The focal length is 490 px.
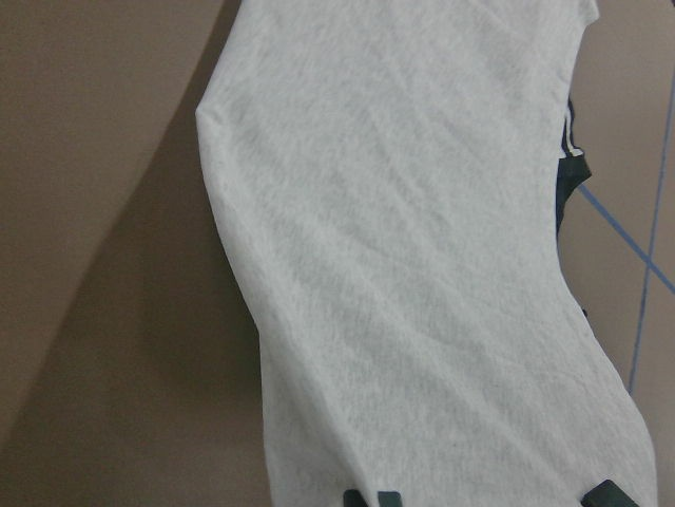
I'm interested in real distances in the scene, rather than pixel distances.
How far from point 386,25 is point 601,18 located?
0.34 metres

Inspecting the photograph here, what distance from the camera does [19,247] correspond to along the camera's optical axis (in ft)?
0.61

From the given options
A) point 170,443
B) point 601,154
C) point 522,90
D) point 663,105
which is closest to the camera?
point 170,443

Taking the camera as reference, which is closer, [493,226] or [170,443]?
[170,443]

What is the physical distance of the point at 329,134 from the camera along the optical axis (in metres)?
0.26

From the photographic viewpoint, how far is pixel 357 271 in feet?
0.82

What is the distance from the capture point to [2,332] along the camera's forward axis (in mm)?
181

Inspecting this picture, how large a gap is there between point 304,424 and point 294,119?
14.7 centimetres

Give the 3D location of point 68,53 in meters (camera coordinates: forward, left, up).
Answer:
(0.200, 0.110, 0.083)

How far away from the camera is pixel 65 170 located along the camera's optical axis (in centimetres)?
19.7

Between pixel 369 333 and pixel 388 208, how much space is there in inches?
2.78

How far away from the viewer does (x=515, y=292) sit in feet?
1.09

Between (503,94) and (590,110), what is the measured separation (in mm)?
171

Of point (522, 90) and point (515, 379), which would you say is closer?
point (515, 379)

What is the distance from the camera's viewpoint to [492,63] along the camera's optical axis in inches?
14.10

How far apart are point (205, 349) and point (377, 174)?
12.8 centimetres

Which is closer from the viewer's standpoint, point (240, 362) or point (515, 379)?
point (240, 362)

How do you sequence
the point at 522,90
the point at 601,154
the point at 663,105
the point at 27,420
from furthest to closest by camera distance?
the point at 663,105, the point at 601,154, the point at 522,90, the point at 27,420

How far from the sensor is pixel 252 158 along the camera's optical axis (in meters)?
0.23

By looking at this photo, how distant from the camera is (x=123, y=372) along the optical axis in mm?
206

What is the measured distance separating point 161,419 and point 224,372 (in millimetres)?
34

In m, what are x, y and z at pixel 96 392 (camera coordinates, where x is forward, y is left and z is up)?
(0.199, 0.098, -0.055)

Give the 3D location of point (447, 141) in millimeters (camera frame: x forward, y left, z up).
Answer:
(313, -70, 74)
